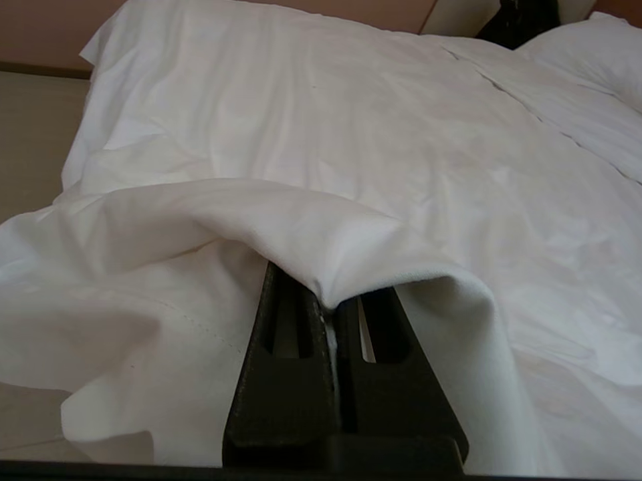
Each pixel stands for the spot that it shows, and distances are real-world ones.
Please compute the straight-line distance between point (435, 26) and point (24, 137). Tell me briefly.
The real-world distance between point (435, 26) and point (24, 137) is approximately 206.3cm.

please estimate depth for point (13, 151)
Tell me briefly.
Looking through the camera, point (13, 151) is about 148.2cm away.

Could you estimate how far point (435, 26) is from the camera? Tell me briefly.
Measured from the camera, point (435, 26) is 238.3cm away.

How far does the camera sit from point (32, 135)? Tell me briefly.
The camera sees point (32, 135) at a depth of 158.0cm.

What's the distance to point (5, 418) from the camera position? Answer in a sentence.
Relative to the camera, point (5, 418) sits at a depth of 86.6cm.

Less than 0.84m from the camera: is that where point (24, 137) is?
no

